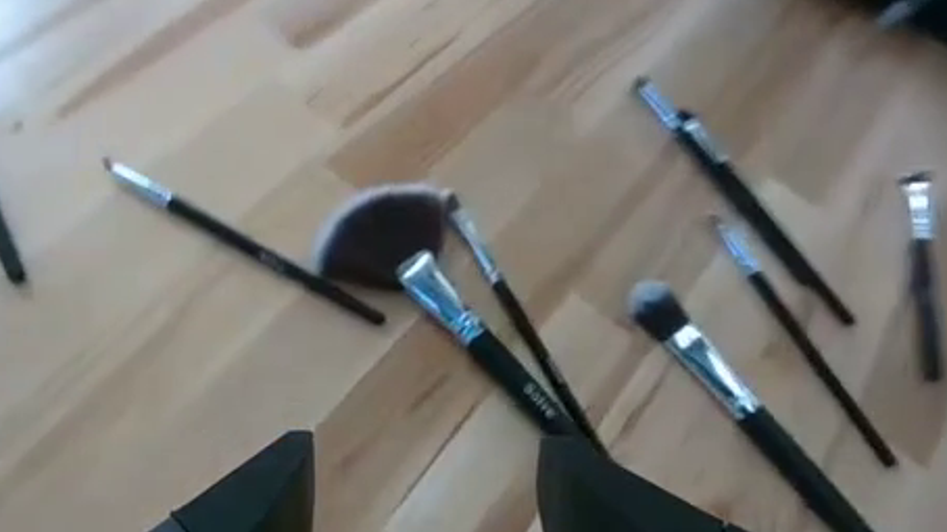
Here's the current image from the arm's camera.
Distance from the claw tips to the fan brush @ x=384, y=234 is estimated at 0.20 metres.
